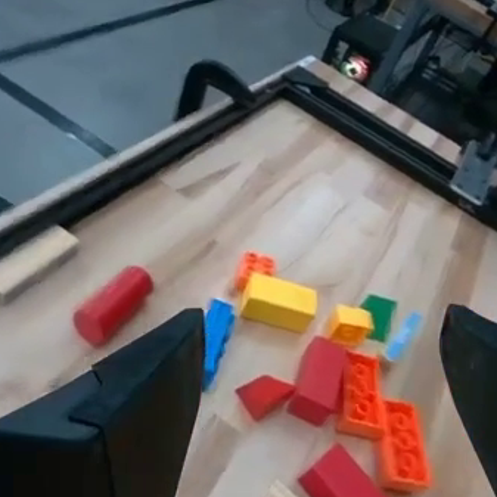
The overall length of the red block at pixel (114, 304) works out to 66 millimeters.
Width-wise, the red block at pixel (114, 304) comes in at 30 millimeters.
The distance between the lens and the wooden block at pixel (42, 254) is 375 millimeters.
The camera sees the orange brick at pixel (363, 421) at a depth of 378 millimeters.
